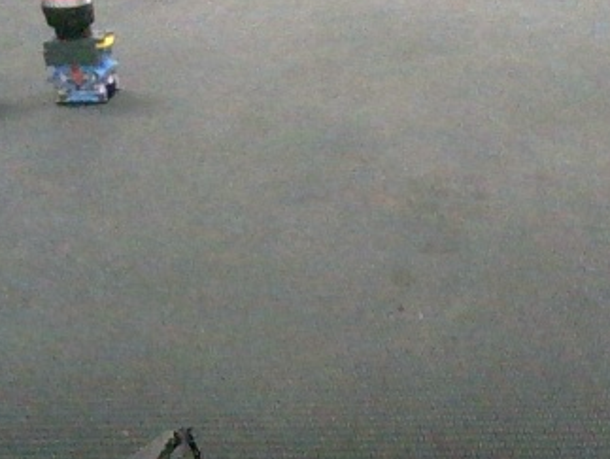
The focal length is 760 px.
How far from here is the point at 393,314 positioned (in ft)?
0.936

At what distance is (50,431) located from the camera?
256 millimetres

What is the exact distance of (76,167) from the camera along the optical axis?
0.430 metres

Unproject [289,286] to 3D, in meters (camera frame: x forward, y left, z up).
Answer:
(0.308, 0.005, -0.023)

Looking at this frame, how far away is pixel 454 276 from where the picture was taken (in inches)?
12.00

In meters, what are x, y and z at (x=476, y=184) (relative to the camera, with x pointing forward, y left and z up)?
(0.383, -0.088, 0.023)

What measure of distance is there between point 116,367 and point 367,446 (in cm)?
9.5

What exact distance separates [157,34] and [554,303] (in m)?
0.509

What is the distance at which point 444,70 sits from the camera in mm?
572

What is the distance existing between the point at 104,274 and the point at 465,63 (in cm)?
36.4

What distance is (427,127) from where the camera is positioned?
0.460 meters

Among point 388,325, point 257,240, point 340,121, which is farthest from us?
point 340,121

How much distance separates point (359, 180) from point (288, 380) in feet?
0.517

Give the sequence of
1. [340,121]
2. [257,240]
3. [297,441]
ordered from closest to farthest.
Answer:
[297,441], [257,240], [340,121]

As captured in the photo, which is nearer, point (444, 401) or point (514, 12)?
point (444, 401)

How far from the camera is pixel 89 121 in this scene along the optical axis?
1.612 ft

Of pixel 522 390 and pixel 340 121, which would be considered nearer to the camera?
pixel 522 390

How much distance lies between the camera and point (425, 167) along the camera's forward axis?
1.326 feet

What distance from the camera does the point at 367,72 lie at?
57.2cm

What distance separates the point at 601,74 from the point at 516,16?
20.7 cm

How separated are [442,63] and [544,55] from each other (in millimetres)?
89

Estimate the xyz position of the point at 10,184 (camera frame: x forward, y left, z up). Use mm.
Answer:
(414, 146, 22)

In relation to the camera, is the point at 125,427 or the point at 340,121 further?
the point at 340,121
